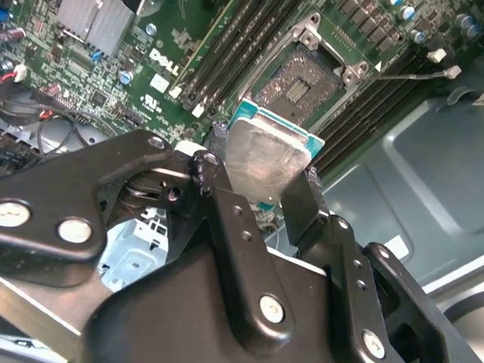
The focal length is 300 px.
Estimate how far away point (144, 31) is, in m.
0.231
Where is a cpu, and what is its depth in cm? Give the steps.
Pixel: (266, 155)
Endpoints: (227, 138), (295, 175)
Size in the image = √((295 − 227)² + (175 − 138)²) = 77 px
True size ≈ 3.9 cm
Distance from the camera = focal length × true size ÷ size in the image = 300 × 3.9 ÷ 77 = 15.2 cm
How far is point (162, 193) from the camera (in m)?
0.104
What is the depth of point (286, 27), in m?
0.226
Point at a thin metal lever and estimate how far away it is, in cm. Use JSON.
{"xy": [421, 76], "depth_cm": 24.0}
